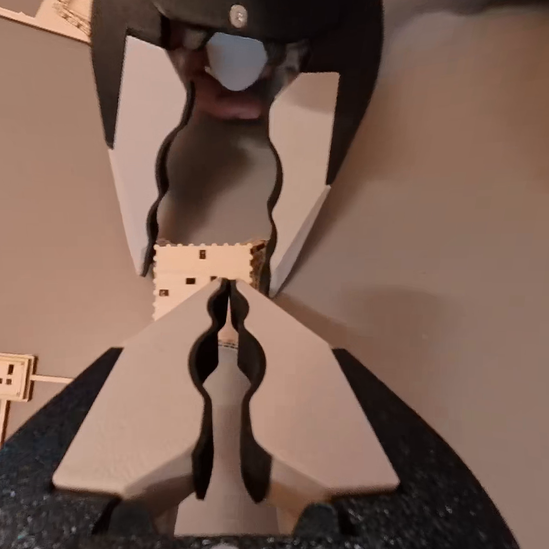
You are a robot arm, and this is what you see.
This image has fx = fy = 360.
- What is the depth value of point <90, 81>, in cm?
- 22.4 cm.
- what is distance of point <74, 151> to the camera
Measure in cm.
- 21.3 cm.
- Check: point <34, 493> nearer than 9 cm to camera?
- Yes.
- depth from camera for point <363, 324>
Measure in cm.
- 20.1 cm.
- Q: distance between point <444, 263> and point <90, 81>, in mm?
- 233 mm.
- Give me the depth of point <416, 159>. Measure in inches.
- 8.9 in.
